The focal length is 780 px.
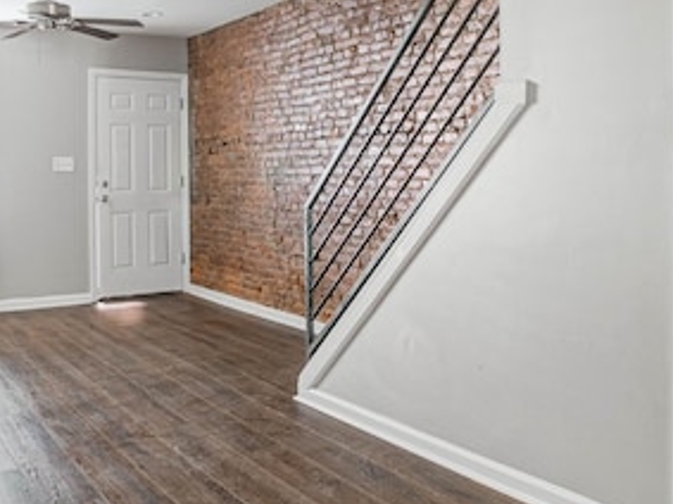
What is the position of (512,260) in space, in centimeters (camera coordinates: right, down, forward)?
(66, 2, 291)

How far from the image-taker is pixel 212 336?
587 cm

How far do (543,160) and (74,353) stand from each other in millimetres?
3780

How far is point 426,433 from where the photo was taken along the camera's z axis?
3397 millimetres

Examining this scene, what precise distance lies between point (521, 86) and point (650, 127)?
1.77 feet

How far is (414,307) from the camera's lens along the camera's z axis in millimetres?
3409

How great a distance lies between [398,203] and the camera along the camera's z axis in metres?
4.76

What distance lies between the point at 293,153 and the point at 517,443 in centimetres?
353

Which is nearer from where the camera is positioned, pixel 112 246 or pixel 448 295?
pixel 448 295

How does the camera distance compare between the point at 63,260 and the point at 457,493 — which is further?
the point at 63,260

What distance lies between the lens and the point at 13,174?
23.2 feet

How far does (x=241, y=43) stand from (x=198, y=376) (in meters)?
3.23

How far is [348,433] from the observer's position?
368cm

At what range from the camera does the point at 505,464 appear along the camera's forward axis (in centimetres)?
302

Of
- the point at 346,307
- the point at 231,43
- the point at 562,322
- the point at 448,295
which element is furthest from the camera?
the point at 231,43

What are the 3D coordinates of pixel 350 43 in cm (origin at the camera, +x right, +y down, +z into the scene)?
(10, -144, 528)

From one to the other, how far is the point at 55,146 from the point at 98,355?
2706 millimetres

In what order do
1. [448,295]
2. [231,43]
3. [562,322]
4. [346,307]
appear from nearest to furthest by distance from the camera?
[562,322], [448,295], [346,307], [231,43]

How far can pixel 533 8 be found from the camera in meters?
2.74

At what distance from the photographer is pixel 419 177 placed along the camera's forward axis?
4658 mm

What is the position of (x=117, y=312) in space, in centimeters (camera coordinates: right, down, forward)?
(-189, 50, 693)

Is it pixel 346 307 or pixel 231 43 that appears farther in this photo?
pixel 231 43

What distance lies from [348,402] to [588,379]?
147 centimetres
